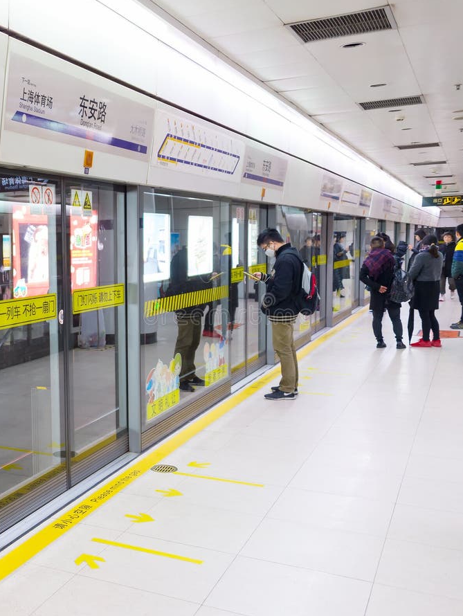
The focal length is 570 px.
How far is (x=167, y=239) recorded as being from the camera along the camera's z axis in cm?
498

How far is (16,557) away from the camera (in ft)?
9.72

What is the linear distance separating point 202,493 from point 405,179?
43.6ft

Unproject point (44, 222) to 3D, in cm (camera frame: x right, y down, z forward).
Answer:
(-116, -53, 356)

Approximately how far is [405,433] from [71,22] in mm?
3930

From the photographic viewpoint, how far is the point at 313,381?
6.64 metres

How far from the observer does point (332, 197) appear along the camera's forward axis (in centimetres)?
961

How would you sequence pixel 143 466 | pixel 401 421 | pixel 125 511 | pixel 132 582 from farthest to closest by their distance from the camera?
pixel 401 421, pixel 143 466, pixel 125 511, pixel 132 582

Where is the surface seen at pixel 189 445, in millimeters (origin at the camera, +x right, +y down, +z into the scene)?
(-335, 1108, 4612)

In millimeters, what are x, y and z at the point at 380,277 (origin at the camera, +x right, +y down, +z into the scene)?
(2141, -441, 8197)

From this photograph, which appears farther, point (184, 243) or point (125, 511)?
point (184, 243)

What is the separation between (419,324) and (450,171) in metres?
5.17

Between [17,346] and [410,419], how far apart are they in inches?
137

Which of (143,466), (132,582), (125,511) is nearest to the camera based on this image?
(132,582)

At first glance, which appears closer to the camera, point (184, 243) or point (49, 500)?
point (49, 500)

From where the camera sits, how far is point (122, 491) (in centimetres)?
377

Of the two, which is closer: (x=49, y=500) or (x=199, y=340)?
(x=49, y=500)

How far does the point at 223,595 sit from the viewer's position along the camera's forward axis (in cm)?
266

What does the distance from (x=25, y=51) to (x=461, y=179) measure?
15.0 metres

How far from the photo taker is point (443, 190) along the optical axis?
61.2ft

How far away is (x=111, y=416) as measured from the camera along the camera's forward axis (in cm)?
442

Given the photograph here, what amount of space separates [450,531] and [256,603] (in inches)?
50.6

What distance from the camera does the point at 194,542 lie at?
3125mm
